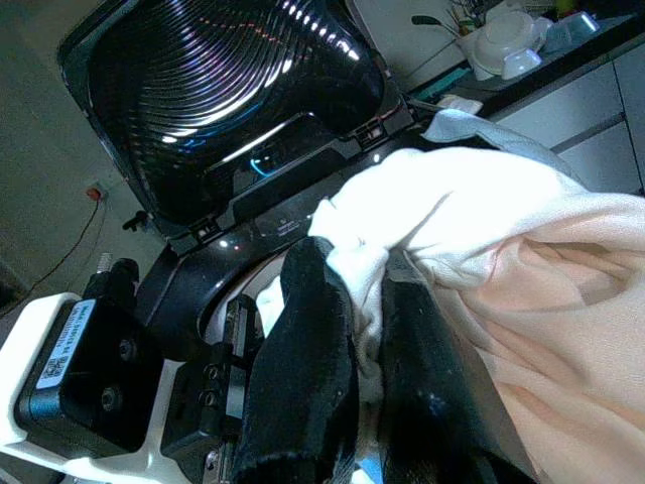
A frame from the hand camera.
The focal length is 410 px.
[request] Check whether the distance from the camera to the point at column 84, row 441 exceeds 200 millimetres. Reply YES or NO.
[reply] NO
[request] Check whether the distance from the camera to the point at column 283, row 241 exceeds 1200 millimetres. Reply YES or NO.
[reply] NO
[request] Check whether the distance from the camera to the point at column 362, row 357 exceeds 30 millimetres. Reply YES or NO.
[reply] YES
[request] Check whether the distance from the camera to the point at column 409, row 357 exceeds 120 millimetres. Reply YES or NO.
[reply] NO
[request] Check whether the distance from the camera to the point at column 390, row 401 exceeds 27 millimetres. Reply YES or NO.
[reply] YES
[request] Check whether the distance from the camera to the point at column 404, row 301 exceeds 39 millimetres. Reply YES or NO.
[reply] YES
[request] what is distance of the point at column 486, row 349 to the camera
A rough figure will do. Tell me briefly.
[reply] About 97 millimetres.
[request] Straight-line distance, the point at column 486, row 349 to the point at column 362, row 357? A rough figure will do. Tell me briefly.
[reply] Close to 44 millimetres.
